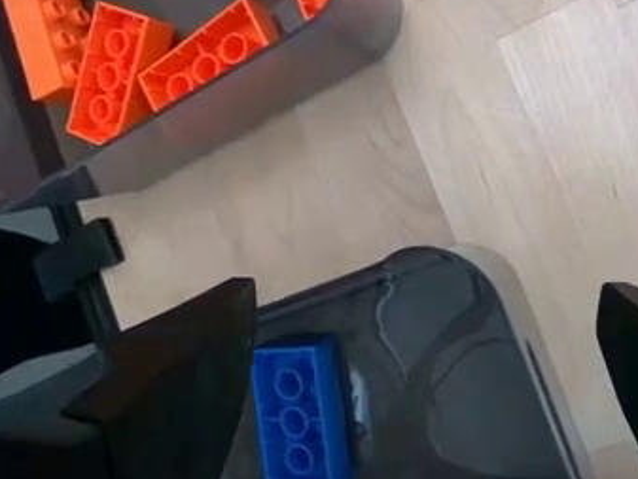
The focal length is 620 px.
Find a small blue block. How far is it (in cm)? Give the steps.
Location: (296, 383)
Edges: (259, 428), (344, 417)
Size in pixels = sqrt((344 - 259)^2 + (428 - 417)^2) = 86 px
Actual size ≈ 3.7 cm
Distance = focal length * actual size / size in pixels = 620 * 3.7 / 86 = 26.7 cm
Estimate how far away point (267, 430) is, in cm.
26.4
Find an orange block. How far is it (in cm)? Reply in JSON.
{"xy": [44, 10], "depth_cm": 29.3}
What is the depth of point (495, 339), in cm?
25.5
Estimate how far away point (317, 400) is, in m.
0.257
